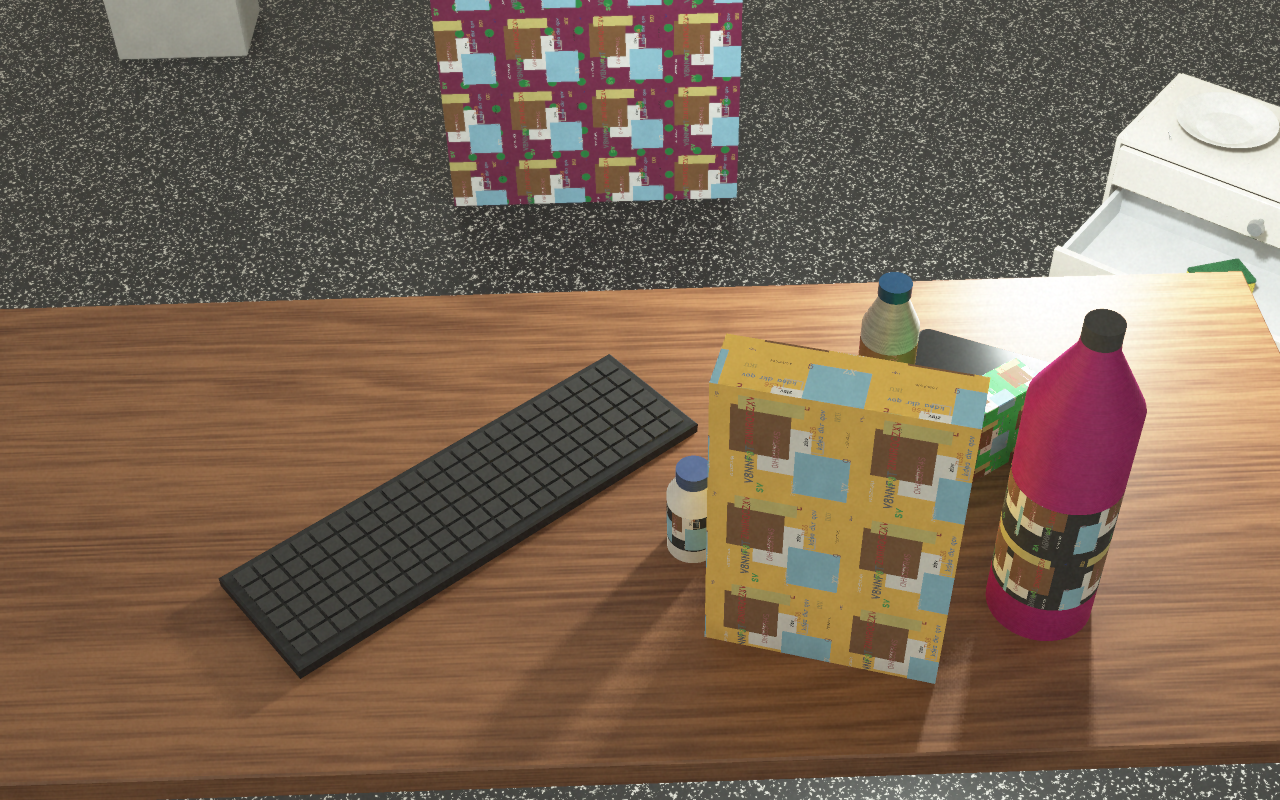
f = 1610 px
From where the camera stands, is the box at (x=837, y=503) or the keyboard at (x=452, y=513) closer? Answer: the box
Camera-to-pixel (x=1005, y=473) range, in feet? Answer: around 4.8 feet
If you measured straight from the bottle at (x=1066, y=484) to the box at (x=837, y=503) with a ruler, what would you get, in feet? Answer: around 0.6 feet
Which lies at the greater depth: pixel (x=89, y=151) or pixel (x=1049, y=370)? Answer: pixel (x=89, y=151)
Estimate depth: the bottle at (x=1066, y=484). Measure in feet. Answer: around 3.9 feet
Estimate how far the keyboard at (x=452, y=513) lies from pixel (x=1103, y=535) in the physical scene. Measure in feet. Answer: around 1.8 feet
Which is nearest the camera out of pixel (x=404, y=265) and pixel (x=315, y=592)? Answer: pixel (x=315, y=592)
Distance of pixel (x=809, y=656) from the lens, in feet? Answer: around 4.3 feet
